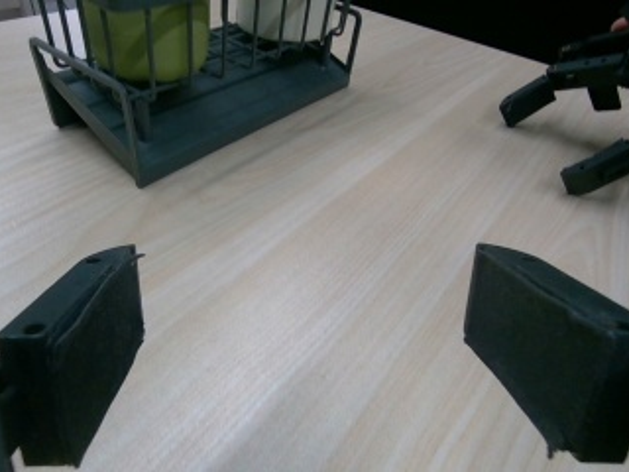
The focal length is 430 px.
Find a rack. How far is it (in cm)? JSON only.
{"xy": [162, 118], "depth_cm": 26.9}
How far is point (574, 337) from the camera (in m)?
0.067
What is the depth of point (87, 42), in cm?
22.2
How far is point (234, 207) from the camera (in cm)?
24.6
